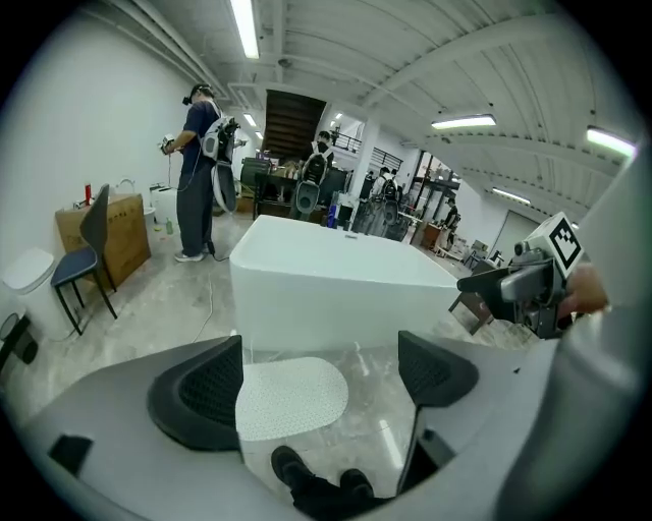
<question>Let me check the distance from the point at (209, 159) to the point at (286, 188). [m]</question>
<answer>Roughly 1.90 m.</answer>
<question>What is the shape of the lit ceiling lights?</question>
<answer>Long and rectangular</answer>
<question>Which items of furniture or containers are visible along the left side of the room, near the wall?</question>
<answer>A dark chair, a cardboard box and a white bin</answer>
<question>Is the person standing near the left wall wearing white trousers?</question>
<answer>No</answer>
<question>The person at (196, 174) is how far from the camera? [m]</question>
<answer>Roughly 0.91 m.</answer>
